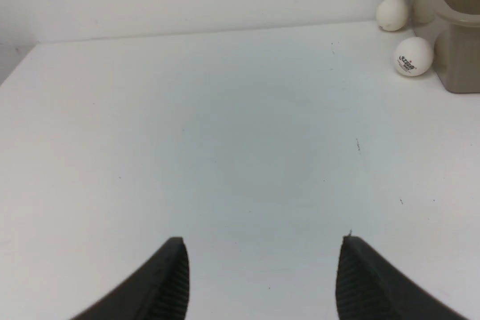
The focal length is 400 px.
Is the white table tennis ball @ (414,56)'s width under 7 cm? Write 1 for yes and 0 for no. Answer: 1
